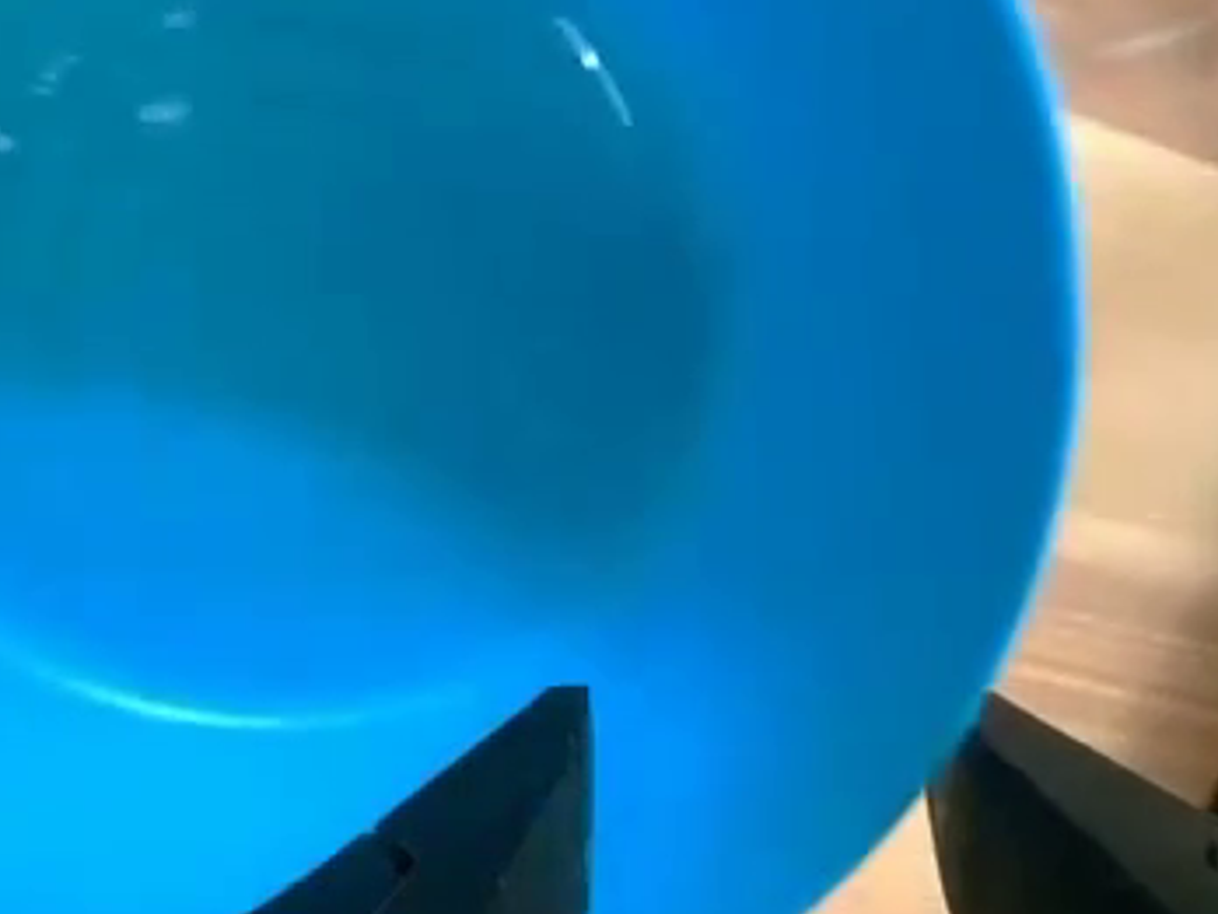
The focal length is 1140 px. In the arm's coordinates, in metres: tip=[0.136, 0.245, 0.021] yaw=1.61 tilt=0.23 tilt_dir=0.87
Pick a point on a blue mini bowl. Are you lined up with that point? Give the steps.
Blue mini bowl: pixel (299, 393)
Going straight down, the gripper lands at: (754, 679)
Error right in the picture ≈ -0.046 m
Error up in the picture ≈ 0.019 m
Picture right, in the arm's axes = (cos(yaw), sin(yaw)) = (cos(1.61), sin(1.61)) = (-0.039, 0.999)
Picture up, in the arm's axes = (-sin(yaw), cos(yaw)) = (-0.999, -0.039)
Move = error right × picture right + error up × picture up = -0.046 × (-0.039, 0.999) + 0.019 × (-0.999, -0.039) = (-0.017, -0.047) m
Goal = tip + move = (0.136, 0.245) + (-0.017, -0.047) = (0.119, 0.198) m
Distance to move = √((-0.017)² + (-0.047)²) = 0.050 m
Lined up (within 0.02 m)? 0.050 ≥ 0.02, so no
